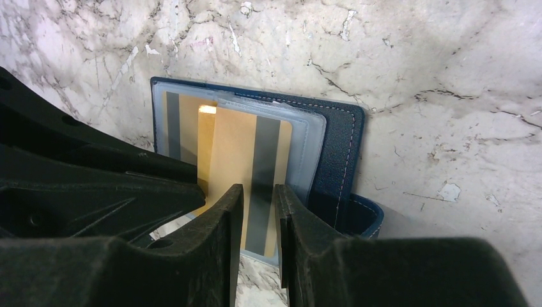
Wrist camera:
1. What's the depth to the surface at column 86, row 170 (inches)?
Estimated at 5.3 inches.
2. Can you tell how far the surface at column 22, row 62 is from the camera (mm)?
Close to 406 millimetres.
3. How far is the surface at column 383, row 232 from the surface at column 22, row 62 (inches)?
About 21.0 inches, straight-line.
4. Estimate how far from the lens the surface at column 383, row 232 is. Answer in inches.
Looks like 5.0 inches.
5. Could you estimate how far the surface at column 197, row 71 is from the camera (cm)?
Its depth is about 18.0 centimetres.
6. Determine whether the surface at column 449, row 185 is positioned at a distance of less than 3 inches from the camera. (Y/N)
N
